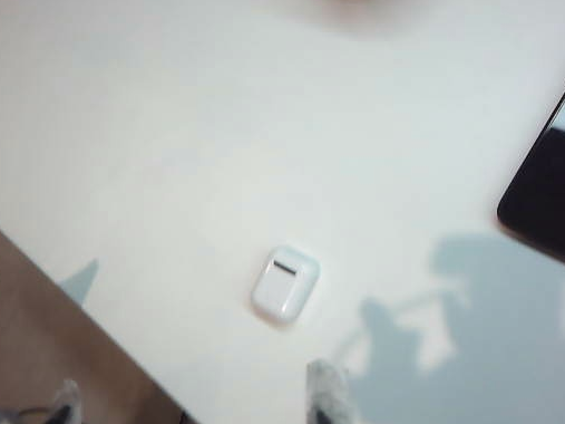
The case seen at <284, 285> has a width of 43 millimeters.
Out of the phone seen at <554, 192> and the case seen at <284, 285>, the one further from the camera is the case.
